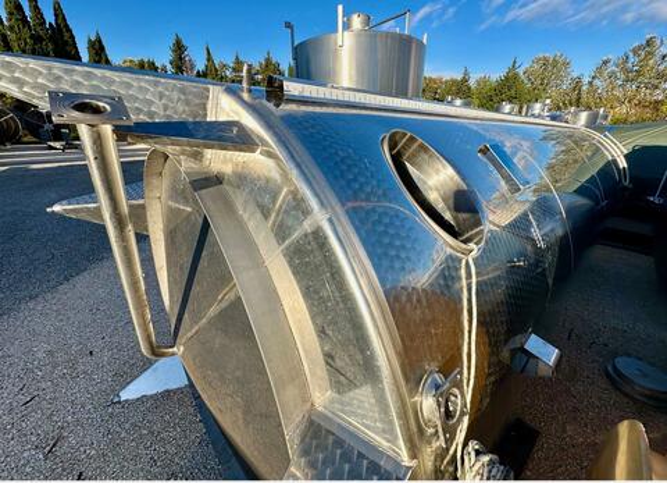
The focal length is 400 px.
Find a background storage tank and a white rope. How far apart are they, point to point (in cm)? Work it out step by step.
Background storage tank: at (364, 57), depth ≈ 444.4 cm
White rope: at (466, 357), depth ≈ 121.6 cm
Gap across the image ≈ 241.5 cm
Depth gap = 444.4 − 121.6 = 322.8 cm
Straight-line distance = √(gap across the image² + depth gap²) = √(241.5² + 322.8²) = 403.1 cm
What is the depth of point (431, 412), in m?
1.028
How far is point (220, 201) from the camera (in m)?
1.288
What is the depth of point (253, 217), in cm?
121.5
